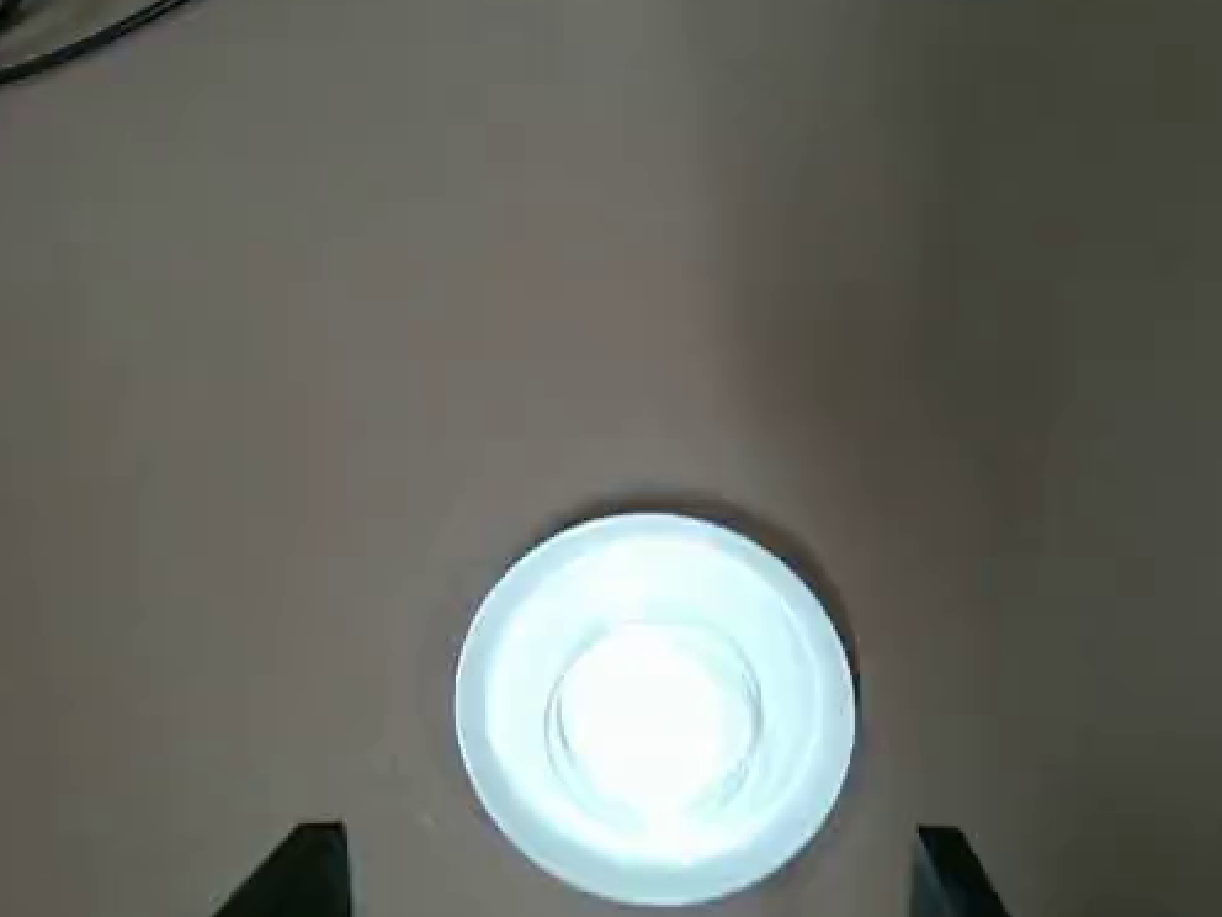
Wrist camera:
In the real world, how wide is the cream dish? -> 18.5 cm
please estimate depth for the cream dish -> 45.3 cm
